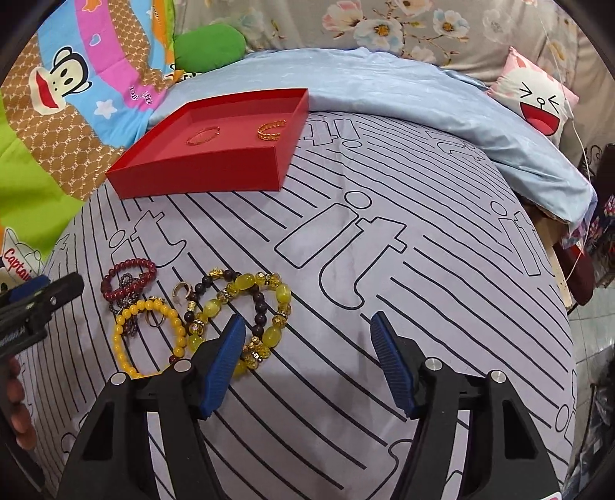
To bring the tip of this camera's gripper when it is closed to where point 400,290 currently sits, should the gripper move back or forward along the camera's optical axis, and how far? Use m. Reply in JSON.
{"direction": "forward", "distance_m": 0.029}

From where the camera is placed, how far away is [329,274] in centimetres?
16.9

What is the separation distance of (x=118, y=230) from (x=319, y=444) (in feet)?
0.94

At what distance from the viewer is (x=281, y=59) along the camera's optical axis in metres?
0.67

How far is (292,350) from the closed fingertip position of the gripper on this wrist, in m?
0.02

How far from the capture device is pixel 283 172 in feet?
0.74

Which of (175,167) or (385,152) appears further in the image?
(385,152)

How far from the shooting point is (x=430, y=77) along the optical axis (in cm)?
56.8

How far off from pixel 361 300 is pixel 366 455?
0.333 feet

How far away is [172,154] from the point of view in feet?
0.99

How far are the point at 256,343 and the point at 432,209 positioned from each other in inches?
7.60

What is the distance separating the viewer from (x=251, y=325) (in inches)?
5.88

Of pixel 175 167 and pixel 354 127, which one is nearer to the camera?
pixel 175 167

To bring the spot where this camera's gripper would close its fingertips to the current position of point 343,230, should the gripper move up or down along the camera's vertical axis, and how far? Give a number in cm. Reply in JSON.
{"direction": "up", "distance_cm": 6.0}

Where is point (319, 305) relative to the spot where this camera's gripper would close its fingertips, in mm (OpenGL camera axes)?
(6, 6, -26)

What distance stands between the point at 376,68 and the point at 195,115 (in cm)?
58.6

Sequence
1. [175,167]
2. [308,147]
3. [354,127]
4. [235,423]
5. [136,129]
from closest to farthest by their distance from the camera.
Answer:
[235,423] < [175,167] < [308,147] < [354,127] < [136,129]

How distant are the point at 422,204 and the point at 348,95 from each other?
26.4 centimetres

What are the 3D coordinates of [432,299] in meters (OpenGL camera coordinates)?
(0.088, -0.029, -0.152)

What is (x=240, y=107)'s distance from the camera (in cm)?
35.4

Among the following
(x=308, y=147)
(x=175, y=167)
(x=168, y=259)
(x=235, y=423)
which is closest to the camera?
(x=235, y=423)

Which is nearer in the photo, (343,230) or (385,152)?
(343,230)

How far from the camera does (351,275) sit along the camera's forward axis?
0.549 feet

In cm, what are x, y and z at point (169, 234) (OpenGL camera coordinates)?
(-13.3, 2.3, -20.0)

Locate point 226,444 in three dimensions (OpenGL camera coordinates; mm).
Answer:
(-49, -109, -103)

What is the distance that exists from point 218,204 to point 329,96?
277 mm

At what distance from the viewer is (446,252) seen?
0.17m
